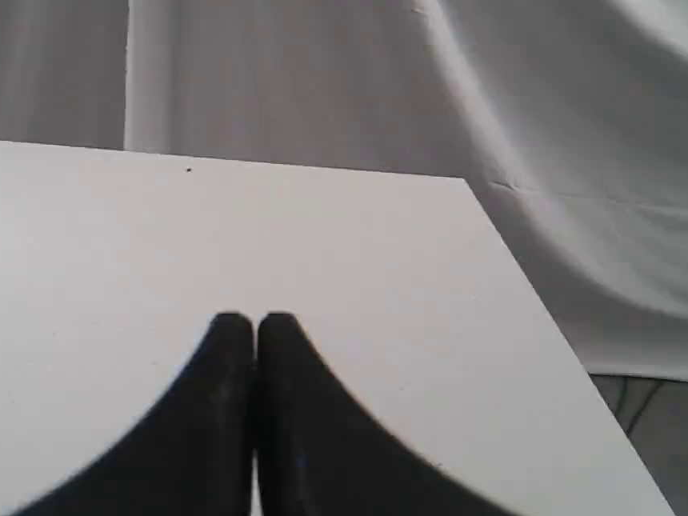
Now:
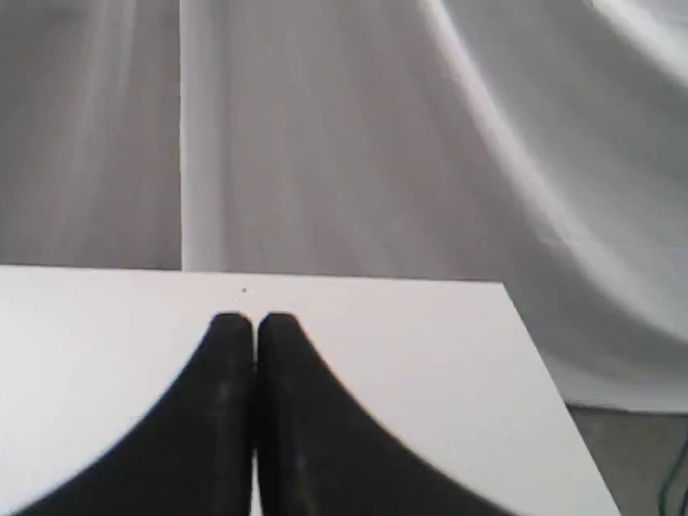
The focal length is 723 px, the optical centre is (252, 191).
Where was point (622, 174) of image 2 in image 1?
[578, 126]
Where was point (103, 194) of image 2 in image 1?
[43, 115]
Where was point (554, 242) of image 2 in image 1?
[506, 192]
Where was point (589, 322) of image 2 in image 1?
[534, 275]
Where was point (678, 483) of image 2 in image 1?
hidden
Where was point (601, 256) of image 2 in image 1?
[551, 209]
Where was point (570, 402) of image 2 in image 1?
hidden
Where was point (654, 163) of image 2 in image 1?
[610, 116]
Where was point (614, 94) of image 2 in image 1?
[576, 41]
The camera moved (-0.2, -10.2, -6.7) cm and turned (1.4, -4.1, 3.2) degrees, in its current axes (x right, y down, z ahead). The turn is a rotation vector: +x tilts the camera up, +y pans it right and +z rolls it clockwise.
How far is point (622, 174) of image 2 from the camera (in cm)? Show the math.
Same point in image 1: (578, 126)
Lens distortion: small
Without the rotation = (578, 126) rotated by (-1.4, 4.1, -3.2) degrees = (638, 122)
Shift in y = 122 − 174 = -52 px
Pixels from centre = 122 − 191 = -69 px
Depth = (focal length × move down − pixels from centre × move ahead) / shift = (723 × (-10.2) − (-69) × (-6.7)) / (-52) = (-7374.6 − 462.3) / (-52) = -7836.9 / (-52) = 150.7 cm
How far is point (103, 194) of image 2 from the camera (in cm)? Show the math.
Same point in image 1: (43, 115)
Lens distortion: small
Without the rotation = (43, 115) rotated by (-1.4, 4.1, -3.2) degrees = (95, 144)
Shift in y = 144 − 194 = -50 px
Pixels from centre = 144 − 191 = -47 px
Depth = (focal length × move down − pixels from centre × move ahead) / shift = (723 × (-10.2) − (-47) × (-6.7)) / (-50) = (-7374.6 − 314.9) / (-50) = -7689.5 / (-50) = 153.8 cm
